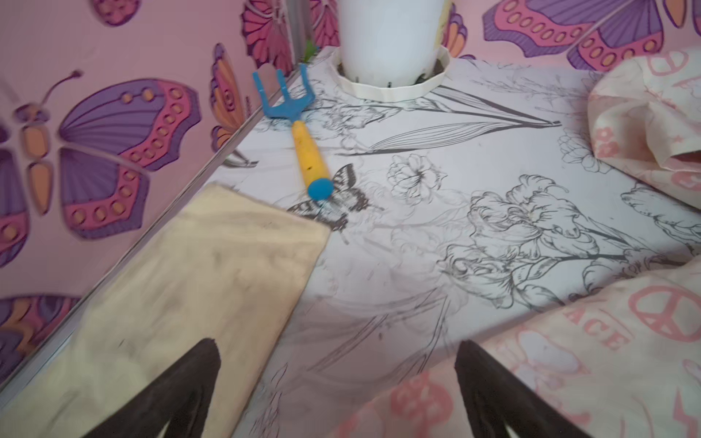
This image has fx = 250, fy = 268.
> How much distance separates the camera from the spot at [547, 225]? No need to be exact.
About 20 cm
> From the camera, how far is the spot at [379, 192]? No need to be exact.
About 24 cm
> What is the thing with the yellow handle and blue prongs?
a small garden hand fork
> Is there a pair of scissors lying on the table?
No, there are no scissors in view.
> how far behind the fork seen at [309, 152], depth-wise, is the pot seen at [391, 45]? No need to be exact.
About 4 cm
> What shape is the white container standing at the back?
It is round, like a cylinder.
